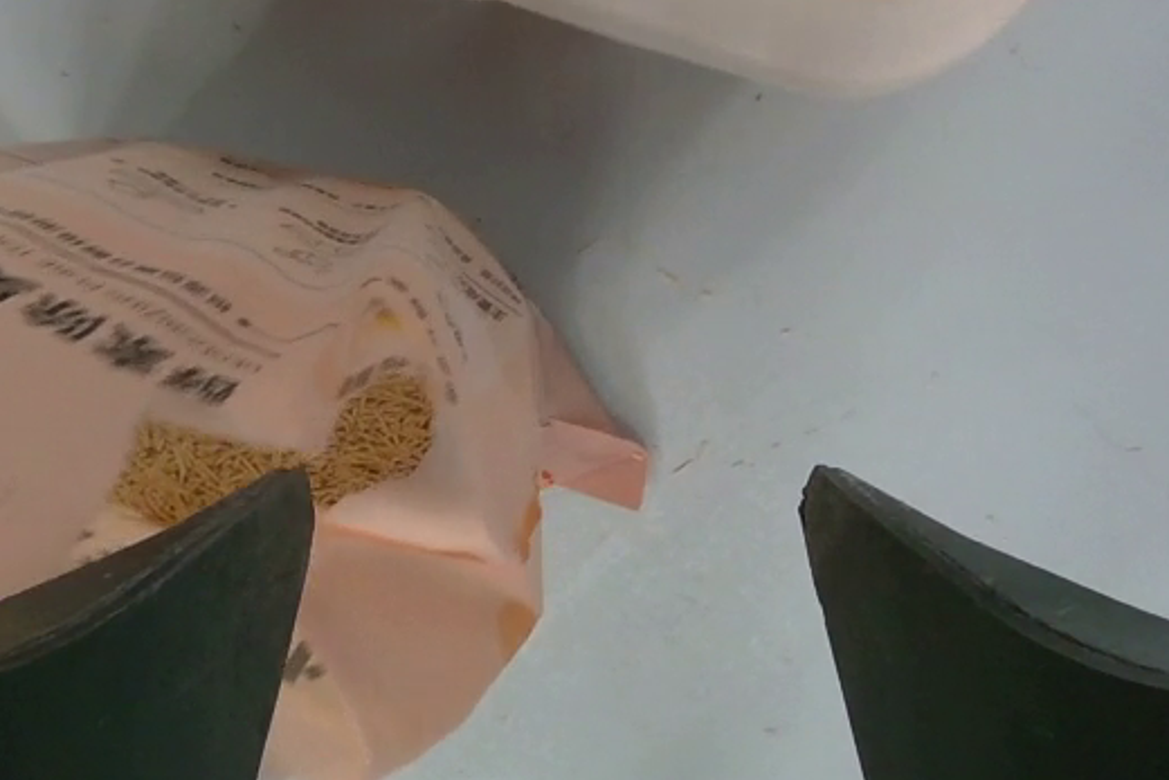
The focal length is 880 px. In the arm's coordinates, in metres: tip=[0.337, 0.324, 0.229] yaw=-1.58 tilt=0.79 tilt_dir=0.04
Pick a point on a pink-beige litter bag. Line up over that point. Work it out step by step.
Pink-beige litter bag: pixel (46, 302)
Spot straight below the gripper: (584, 377)
Error right in the image ≈ -0.090 m
Error up in the image ≈ 0.031 m
Image right, in the arm's axes = (cos(yaw), sin(yaw)) = (cos(-1.58), sin(-1.58)) = (-0.009, -1.000)
Image up, in the arm's axes = (-sin(yaw), cos(yaw)) = (1.000, -0.009)
Move = error right × image right + error up × image up = -0.090 × (-0.009, -1.000) + 0.031 × (1.000, -0.009) = (0.032, 0.090) m
Goal = tip + move = (0.337, 0.324) + (0.032, 0.090) = (0.369, 0.414) m
Length of the move = √(0.032² + 0.090²) = 0.096 m
Already lined up (within 0.02 m)? 0.096 ≥ 0.02, so no
